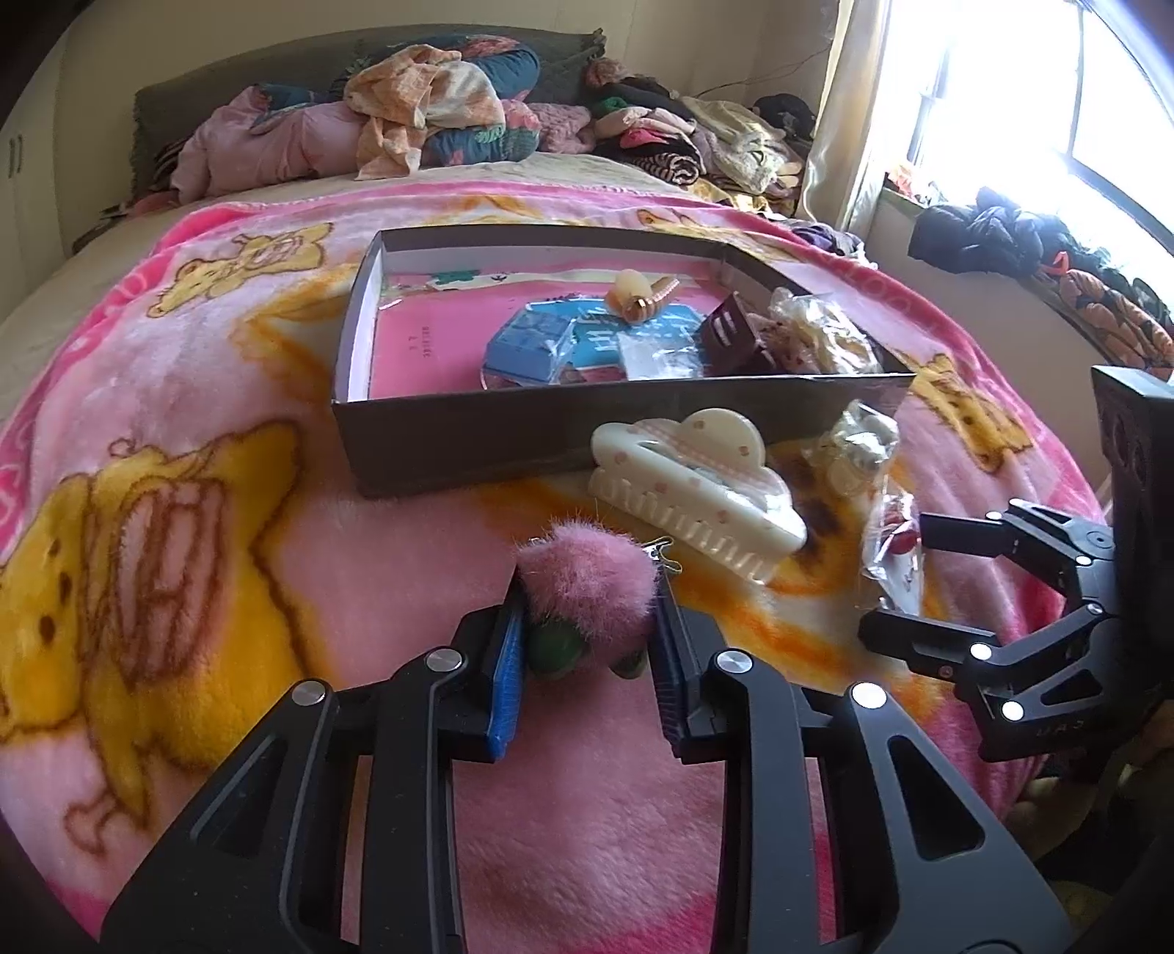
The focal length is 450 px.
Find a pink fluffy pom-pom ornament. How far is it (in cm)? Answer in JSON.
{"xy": [588, 581], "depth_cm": 9.6}
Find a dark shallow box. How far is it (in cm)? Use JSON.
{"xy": [417, 442], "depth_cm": 13.6}
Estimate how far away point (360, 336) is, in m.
0.18
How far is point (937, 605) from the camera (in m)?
0.15
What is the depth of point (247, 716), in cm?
7.8
